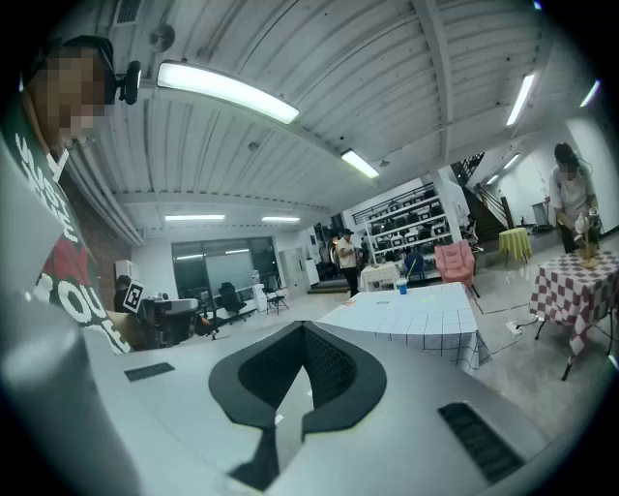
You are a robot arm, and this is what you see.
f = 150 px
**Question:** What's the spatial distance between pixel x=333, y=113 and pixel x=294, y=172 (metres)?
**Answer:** 1.34 m

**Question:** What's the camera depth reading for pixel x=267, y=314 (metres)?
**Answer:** 3.83 m

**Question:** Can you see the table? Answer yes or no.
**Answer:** yes

